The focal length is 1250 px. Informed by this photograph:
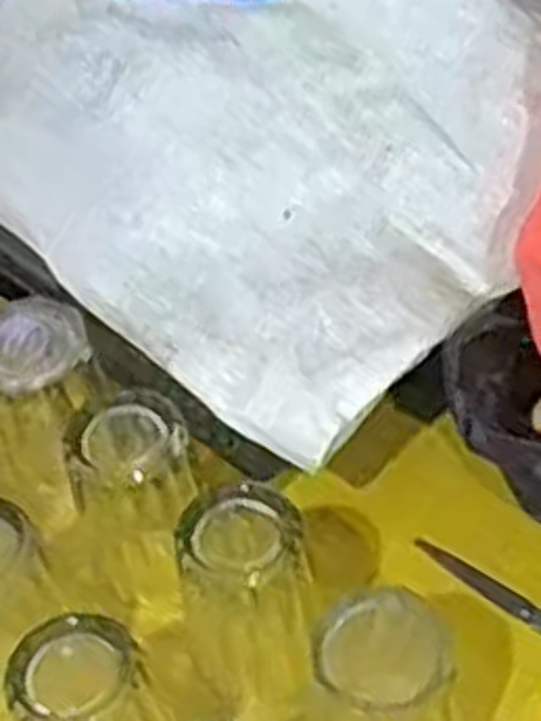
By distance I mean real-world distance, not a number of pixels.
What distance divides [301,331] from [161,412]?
0.277ft

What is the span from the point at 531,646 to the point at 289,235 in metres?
0.25

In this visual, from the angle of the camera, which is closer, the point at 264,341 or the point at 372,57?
the point at 264,341

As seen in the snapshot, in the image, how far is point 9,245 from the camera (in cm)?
71.9

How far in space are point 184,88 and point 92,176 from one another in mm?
68

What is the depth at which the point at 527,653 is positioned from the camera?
2.035ft

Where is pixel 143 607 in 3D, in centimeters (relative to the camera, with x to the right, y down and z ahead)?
(-6.8, 13.0, 65.6)

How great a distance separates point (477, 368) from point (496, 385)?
0.040 ft

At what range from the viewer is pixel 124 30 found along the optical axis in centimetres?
72.3

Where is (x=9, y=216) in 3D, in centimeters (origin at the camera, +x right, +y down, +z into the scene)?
(-14.3, -7.7, 72.0)

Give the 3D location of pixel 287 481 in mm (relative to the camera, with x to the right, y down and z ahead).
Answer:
(9, 67, 692)

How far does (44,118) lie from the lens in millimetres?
728

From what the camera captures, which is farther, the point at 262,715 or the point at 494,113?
the point at 494,113

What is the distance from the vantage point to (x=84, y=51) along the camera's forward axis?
0.73 meters

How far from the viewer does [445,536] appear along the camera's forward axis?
27.05 inches

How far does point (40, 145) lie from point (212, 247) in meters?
0.12

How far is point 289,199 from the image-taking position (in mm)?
670

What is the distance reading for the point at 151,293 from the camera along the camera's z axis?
0.66m

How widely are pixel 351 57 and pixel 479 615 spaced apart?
30.7 cm

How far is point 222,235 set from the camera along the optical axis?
669 mm
